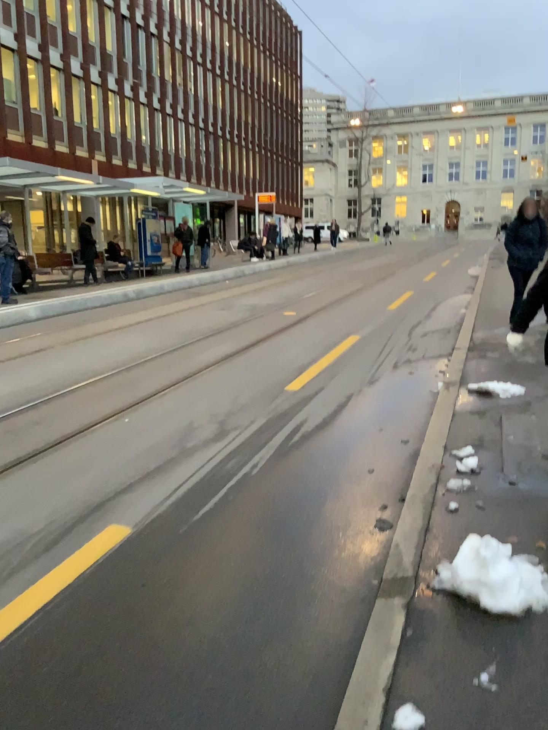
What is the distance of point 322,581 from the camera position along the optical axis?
2670 mm

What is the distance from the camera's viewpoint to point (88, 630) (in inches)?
94.5

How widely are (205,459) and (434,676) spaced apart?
8.16 feet

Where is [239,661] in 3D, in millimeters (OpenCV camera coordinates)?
(-119, 1101, 2195)

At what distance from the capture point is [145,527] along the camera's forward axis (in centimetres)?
324

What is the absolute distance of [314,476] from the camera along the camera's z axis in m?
3.83

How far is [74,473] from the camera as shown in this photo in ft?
13.2

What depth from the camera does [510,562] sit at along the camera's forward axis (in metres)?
2.40

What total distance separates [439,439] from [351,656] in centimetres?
225

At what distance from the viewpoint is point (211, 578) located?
2.73 meters

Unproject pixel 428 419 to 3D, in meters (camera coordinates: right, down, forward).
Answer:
(1.22, 0.49, 4.78)

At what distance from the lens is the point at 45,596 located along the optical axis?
8.61 ft

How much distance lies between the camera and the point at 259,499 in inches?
139

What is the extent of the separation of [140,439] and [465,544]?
289 centimetres

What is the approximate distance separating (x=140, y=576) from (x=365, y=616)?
1.04 metres

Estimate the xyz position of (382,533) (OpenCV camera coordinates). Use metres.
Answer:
(0.55, 0.88, 3.04)

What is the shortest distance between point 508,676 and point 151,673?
3.96 feet
